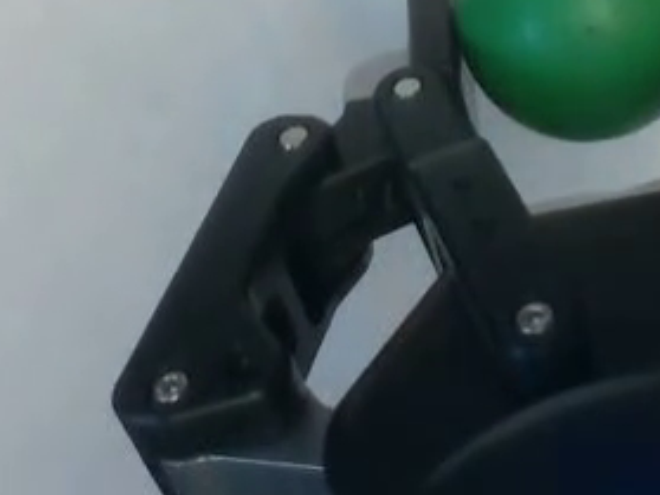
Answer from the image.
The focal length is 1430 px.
Between the surface at (17, 484) and the surface at (642, 155), the one that comes first in depth is the surface at (642, 155).
Between the surface at (43, 382) and the surface at (519, 169), the one that comes first in depth is the surface at (519, 169).
The camera sees the surface at (102, 145) at a depth of 45.5 cm.
In this image, the depth of the surface at (244, 41) is roughly 42.3 cm.
